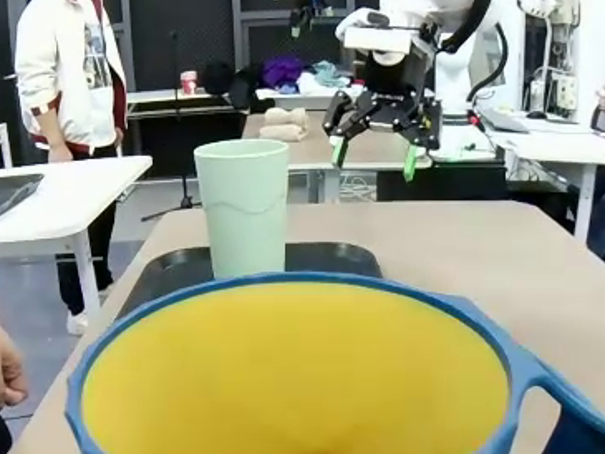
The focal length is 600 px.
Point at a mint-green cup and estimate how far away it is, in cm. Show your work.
Position in the image: (242, 174)
Edge pixels: (205, 212), (286, 201)
Span in the image = √((286 − 205)² + (212 − 201)²) = 82 px
Actual span ≈ 7.4 cm
Distance from the camera = focal length × actual span ÷ span in the image = 600 × 7.4 ÷ 82 = 54.1 cm
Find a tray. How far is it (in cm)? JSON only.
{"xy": [176, 270], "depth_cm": 69.1}
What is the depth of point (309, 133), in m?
2.047
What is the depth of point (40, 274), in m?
2.987
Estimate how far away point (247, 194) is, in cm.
51.8
